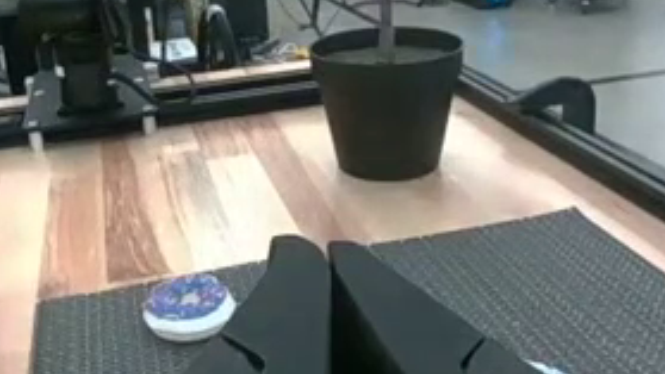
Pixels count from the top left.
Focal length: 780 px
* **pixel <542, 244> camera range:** 50.3 centimetres.
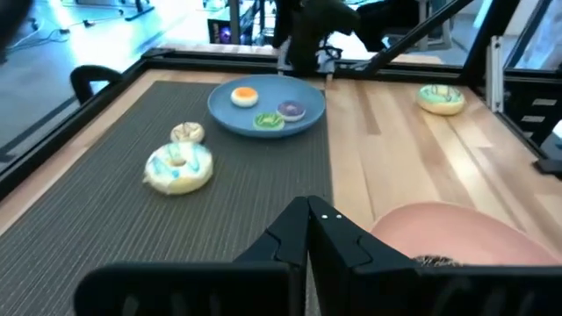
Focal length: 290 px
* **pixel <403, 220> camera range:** 31.2 centimetres.
